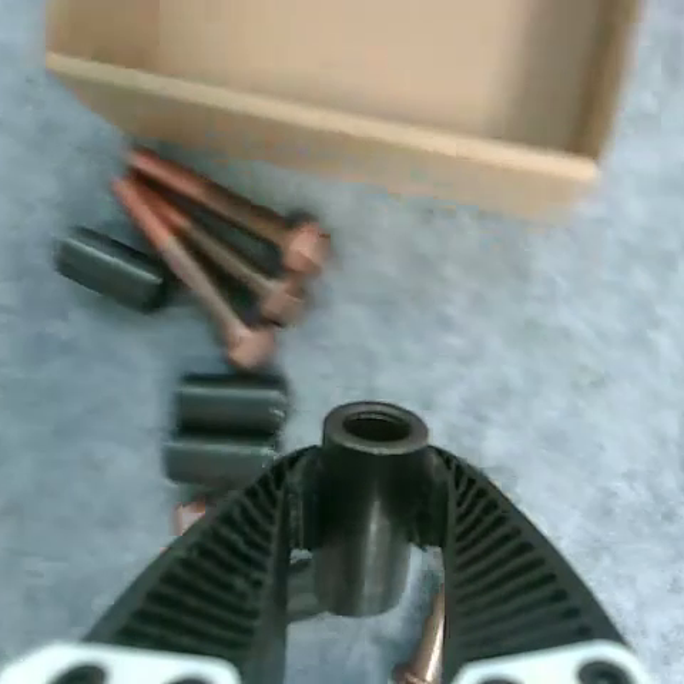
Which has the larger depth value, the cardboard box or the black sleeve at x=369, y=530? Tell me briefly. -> I think the cardboard box.
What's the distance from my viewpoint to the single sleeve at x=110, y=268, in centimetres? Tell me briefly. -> The depth is 20.6 cm.
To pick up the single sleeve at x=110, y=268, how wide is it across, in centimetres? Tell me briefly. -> Approximately 1.7 cm.
